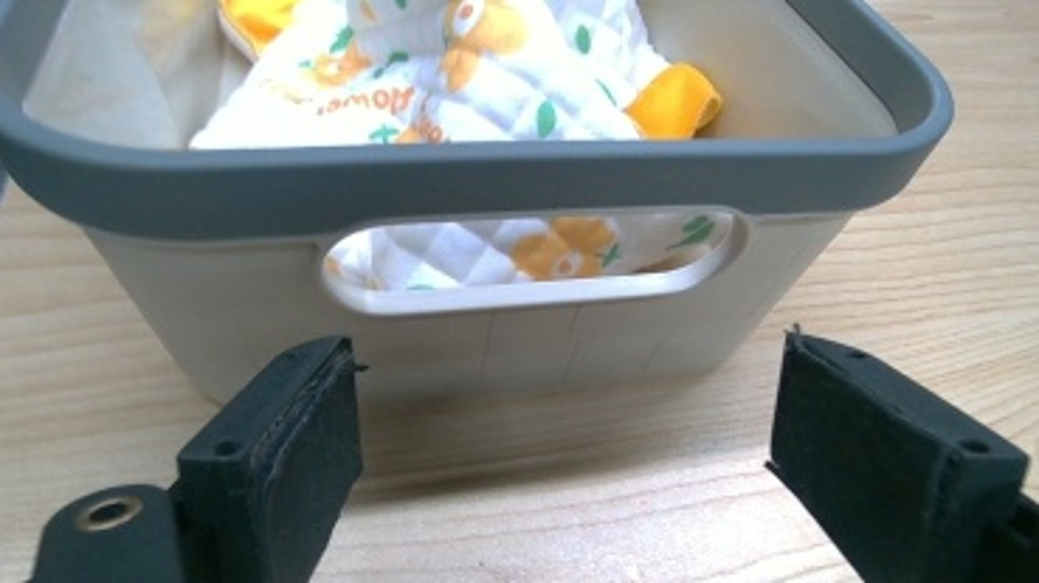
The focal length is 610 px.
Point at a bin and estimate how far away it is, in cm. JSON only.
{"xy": [94, 77], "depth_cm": 14.0}
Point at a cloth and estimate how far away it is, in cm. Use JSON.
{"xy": [381, 71], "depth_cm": 19.0}
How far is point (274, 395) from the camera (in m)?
0.078
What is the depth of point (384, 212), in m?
0.102
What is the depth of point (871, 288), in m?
0.226
